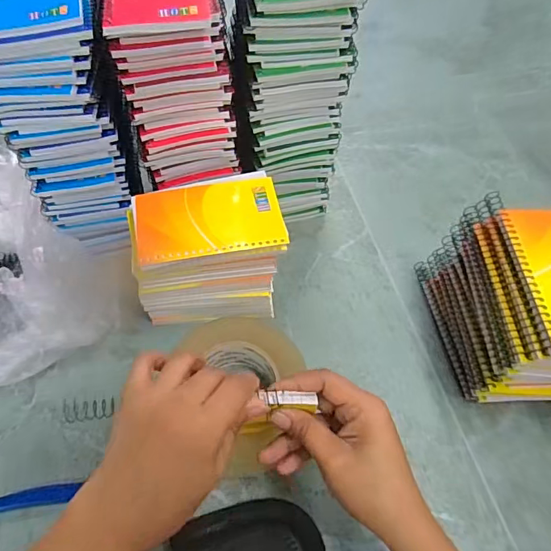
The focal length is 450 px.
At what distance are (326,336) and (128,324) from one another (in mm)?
214

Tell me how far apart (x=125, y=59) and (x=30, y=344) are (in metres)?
0.27

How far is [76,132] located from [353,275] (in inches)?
13.17

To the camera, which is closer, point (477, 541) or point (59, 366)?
point (477, 541)

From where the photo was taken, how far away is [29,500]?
40.1 cm

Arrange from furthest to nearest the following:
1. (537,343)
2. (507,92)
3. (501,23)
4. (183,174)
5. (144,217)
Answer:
(501,23)
(507,92)
(183,174)
(144,217)
(537,343)

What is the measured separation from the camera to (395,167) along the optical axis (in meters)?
0.63

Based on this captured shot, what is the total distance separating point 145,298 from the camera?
1.489ft

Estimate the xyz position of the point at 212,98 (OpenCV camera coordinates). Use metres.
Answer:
(-0.056, -0.160, 0.384)

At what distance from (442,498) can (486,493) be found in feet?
0.12

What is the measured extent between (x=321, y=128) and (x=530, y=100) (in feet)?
1.47

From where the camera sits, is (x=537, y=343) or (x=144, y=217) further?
(x=144, y=217)

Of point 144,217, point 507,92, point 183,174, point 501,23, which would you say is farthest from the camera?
point 501,23

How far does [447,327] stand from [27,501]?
42.7 cm

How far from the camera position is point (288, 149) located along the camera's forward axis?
469 millimetres

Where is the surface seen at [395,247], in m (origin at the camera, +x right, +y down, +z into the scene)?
(0.142, -0.037, 0.556)

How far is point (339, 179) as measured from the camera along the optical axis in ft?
2.00

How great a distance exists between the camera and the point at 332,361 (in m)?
0.48

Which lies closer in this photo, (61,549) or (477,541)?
(61,549)

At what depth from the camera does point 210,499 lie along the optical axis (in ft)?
1.35

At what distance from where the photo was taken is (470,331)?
44.4 cm

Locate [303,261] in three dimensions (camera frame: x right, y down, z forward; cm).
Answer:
(3.1, -1.9, 54.0)

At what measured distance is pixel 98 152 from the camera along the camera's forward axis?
0.41 meters
